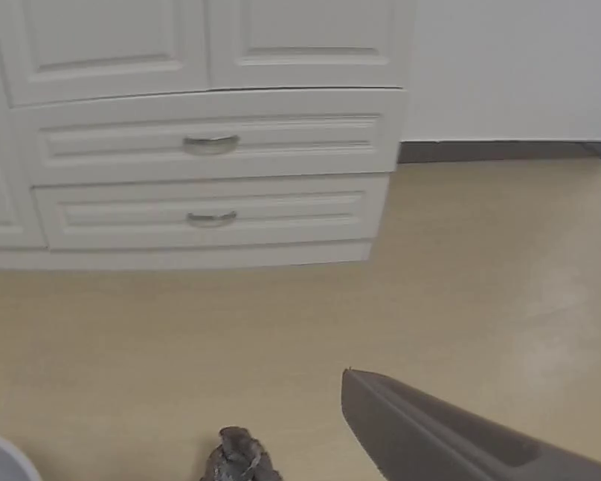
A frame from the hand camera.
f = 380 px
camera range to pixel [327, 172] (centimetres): 82.9
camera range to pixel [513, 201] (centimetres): 140.3
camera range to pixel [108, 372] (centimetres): 66.1
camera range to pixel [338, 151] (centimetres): 80.5
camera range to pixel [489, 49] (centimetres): 136.1
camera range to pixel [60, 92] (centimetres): 58.2
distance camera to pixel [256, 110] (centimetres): 70.9
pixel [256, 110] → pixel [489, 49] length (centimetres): 113.1
